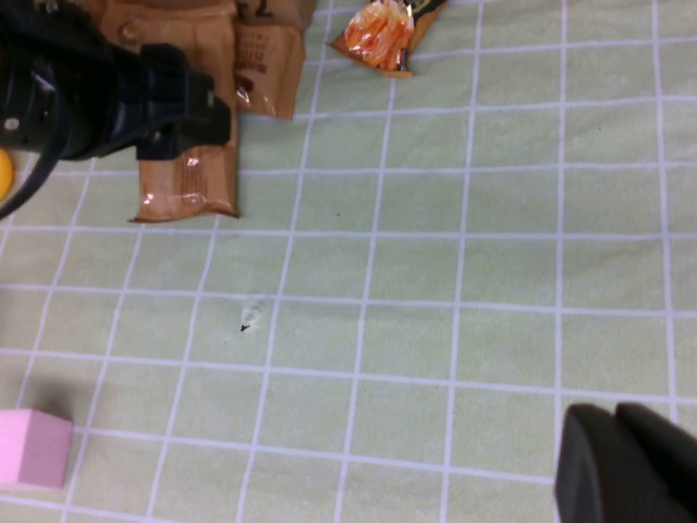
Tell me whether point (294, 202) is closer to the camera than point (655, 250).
No
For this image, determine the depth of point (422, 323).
0.333 metres
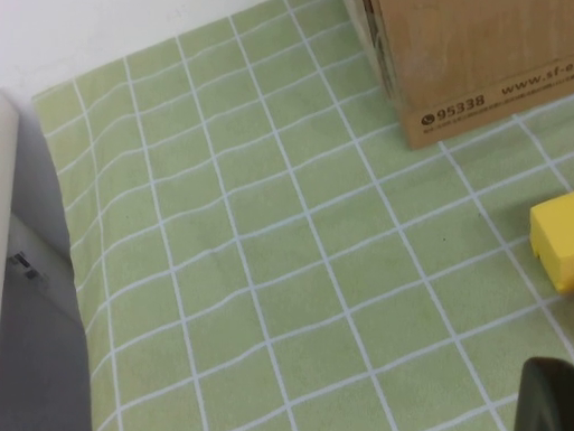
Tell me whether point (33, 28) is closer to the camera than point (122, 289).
No
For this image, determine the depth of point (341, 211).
0.432 metres
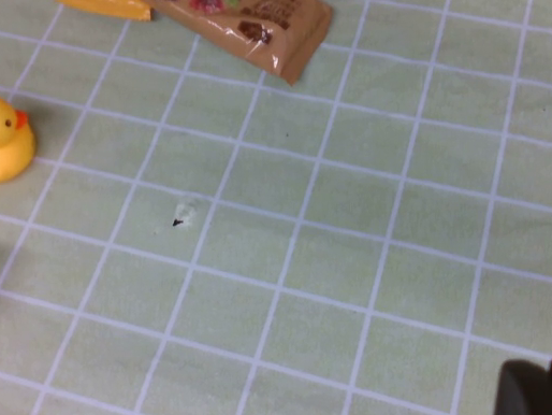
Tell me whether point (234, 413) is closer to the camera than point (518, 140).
Yes
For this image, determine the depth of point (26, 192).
0.371 metres
